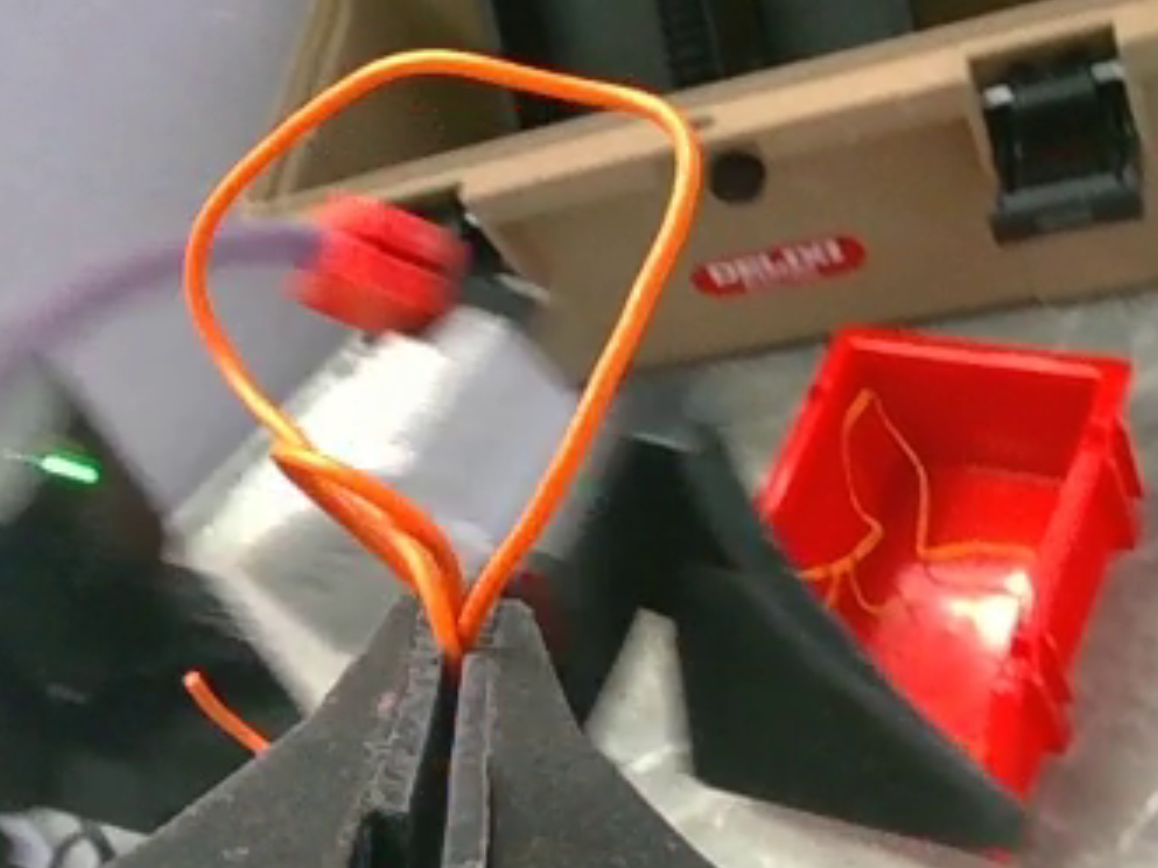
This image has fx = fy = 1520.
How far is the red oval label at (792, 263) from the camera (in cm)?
67.6
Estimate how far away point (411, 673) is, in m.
0.118
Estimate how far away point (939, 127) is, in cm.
58.6
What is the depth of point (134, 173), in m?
0.807
